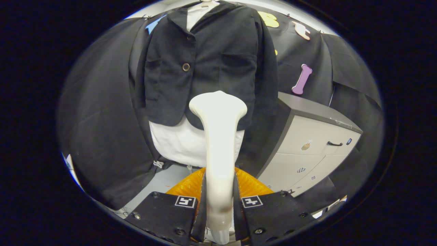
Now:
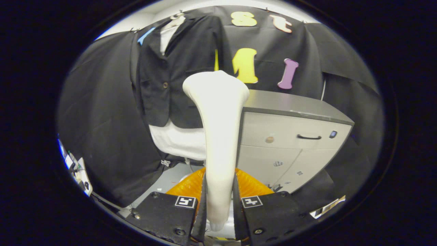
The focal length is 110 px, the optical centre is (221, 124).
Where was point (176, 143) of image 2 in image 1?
[188, 149]
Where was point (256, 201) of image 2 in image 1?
on the gripper
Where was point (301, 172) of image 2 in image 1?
[315, 176]
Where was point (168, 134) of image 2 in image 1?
[179, 137]
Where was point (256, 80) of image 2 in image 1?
hidden
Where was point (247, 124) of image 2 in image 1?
[292, 128]
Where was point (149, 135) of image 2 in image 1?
[142, 133]
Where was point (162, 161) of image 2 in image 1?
[155, 162]
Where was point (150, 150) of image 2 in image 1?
[142, 149]
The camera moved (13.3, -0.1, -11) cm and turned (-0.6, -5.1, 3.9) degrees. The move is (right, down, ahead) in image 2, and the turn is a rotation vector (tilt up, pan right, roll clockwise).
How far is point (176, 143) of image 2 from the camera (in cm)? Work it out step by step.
Match in image 1: (188, 149)
Lens distortion: too large to triangulate
Estimated depth ~ 46.8 cm
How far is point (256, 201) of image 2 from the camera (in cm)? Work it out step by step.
Match in image 1: it moves with the camera, so can't triangulate
Estimated depth ~ 5.8 cm
